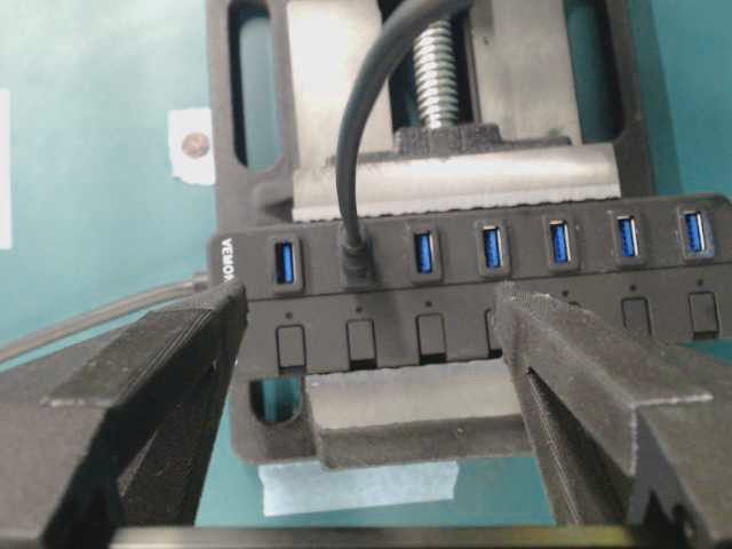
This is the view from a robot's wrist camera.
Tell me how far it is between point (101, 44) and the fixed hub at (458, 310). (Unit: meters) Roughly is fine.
It comes to 0.18 meters.
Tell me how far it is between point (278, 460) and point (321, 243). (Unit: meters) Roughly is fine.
It comes to 0.08 meters.
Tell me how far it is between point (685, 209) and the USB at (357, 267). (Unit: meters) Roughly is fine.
It comes to 0.10 meters.
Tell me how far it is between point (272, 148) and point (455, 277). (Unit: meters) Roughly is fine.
It comes to 0.10 meters.
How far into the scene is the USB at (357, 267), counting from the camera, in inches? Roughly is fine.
Roughly 8 inches from the viewpoint.
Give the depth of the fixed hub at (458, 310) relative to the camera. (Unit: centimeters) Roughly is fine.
Roughly 22 centimeters.
